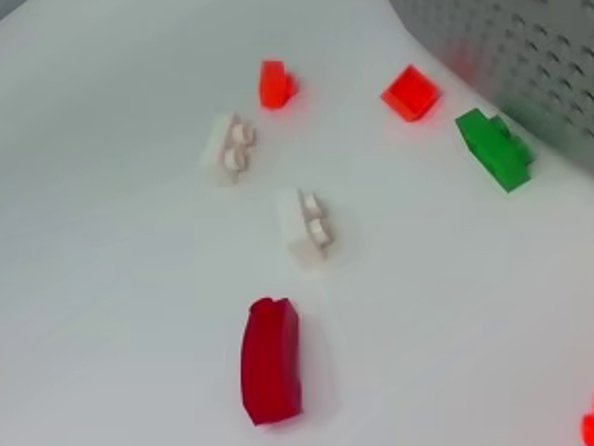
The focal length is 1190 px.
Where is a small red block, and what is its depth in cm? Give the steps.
Location: (277, 85)
Opposite edges: (278, 60), (278, 109)
Apparent size = 109 − 60 = 49 px
Physical size ≈ 2.2 cm
Distance from the camera = focal length × physical size ÷ apparent size = 1190 × 2.2 ÷ 49 = 53.4 cm
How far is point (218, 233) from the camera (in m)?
0.490
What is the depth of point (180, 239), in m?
0.501
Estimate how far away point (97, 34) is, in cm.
69.2
